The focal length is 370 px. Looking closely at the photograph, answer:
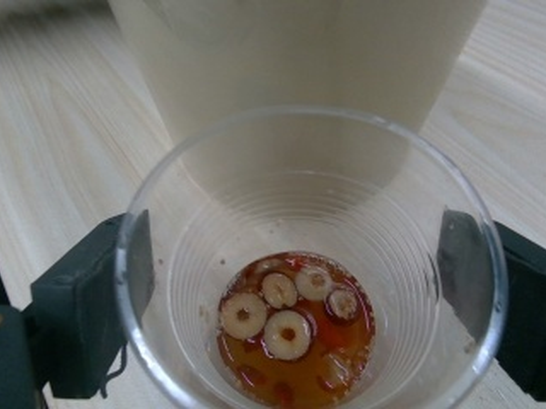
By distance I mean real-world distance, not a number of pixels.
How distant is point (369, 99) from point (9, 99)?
0.230 meters

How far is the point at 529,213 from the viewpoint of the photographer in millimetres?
178

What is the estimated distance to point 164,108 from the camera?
0.157 m

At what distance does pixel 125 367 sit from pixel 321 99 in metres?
0.127

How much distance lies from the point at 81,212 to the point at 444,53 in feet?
0.583

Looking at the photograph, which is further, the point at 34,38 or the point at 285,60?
the point at 34,38

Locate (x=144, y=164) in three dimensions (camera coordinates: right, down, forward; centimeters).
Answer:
(-7.1, -2.2, 20.0)

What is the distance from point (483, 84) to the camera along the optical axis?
226 mm

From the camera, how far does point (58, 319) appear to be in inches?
2.48

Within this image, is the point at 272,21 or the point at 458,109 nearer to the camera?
the point at 272,21

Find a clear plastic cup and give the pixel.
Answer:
(309, 263)

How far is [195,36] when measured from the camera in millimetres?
113

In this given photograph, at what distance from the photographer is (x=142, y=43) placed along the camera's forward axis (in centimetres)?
12.9

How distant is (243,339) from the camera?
98 millimetres

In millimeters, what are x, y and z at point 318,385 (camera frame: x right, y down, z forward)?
(11, 45, 92)

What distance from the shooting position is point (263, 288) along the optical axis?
0.359ft

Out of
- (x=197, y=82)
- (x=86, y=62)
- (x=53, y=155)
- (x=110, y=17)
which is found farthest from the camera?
(x=110, y=17)
